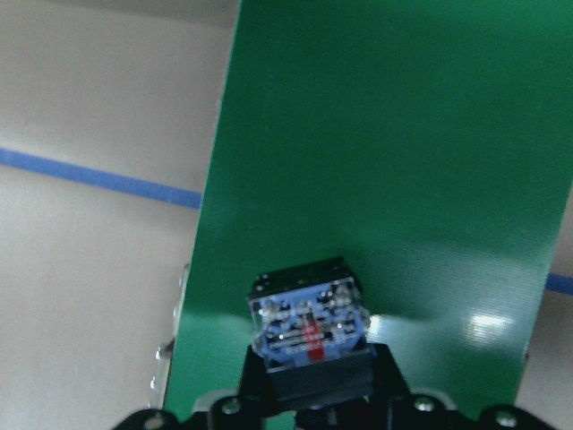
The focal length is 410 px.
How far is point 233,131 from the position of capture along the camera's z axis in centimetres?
17.3

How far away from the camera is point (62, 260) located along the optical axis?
10.23 inches

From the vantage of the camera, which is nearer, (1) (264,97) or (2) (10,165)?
(1) (264,97)

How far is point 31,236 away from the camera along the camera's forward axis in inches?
10.20

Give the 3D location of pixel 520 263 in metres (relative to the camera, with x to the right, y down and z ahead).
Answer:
(0.095, 0.020, 0.171)

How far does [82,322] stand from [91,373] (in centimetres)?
3.4

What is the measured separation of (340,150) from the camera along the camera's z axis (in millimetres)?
172

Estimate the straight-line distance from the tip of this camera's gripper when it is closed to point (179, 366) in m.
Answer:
0.067

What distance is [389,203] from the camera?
173 mm

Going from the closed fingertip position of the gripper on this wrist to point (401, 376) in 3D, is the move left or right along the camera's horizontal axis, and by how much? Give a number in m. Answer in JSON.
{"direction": "right", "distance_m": 0.023}

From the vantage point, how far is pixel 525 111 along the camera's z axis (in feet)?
0.544

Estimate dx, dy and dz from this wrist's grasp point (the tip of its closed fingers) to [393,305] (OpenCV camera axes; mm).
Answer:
(32, -20, 16)

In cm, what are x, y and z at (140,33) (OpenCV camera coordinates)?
(-8.8, -10.6, 24.3)

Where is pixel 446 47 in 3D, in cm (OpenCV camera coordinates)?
(6.2, -6.7, 16.5)

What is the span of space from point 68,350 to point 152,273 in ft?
0.252

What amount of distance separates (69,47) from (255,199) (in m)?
0.166

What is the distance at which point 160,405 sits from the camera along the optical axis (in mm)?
188

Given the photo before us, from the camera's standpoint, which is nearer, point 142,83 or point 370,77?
point 370,77

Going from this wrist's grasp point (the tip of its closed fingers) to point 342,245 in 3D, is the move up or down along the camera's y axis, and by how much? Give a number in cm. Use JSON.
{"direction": "up", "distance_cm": 4.5}

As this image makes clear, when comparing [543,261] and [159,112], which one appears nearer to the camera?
[543,261]

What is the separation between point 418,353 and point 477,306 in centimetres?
3.2

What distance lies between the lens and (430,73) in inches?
6.57

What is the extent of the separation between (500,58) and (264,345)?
0.142 metres

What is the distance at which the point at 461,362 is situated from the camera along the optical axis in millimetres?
177

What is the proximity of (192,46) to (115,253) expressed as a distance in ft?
0.439

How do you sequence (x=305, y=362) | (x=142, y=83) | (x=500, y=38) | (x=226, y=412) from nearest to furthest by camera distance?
1. (x=226, y=412)
2. (x=305, y=362)
3. (x=500, y=38)
4. (x=142, y=83)

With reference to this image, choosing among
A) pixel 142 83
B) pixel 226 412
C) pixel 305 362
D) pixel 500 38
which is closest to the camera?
pixel 226 412
